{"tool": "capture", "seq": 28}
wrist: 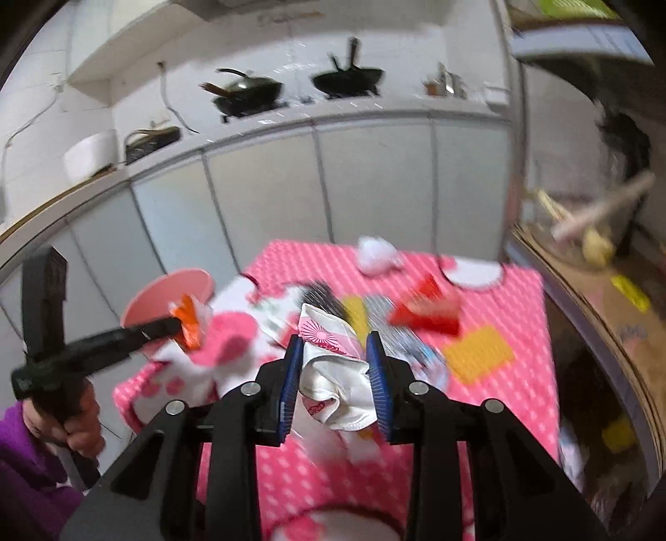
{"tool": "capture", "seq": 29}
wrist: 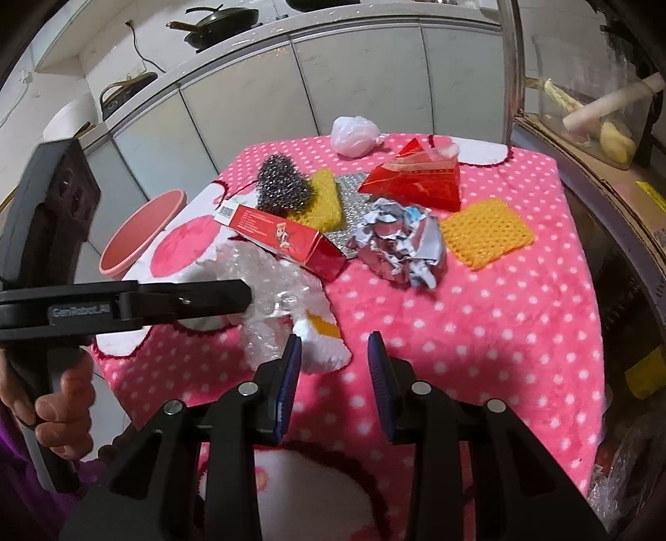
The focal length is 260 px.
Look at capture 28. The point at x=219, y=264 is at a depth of 98.3 centimeters.
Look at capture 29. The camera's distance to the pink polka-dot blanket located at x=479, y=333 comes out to 14.1 centimeters.
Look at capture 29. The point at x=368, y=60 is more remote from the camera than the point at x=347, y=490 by 46.6 centimeters.
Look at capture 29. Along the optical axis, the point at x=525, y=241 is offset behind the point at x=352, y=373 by 2.2 centimeters.
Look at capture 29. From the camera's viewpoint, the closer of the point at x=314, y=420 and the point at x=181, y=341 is the point at x=314, y=420.
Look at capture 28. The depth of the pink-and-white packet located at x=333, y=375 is 10.6 centimeters.
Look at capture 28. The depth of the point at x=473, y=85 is 65.7 centimeters.
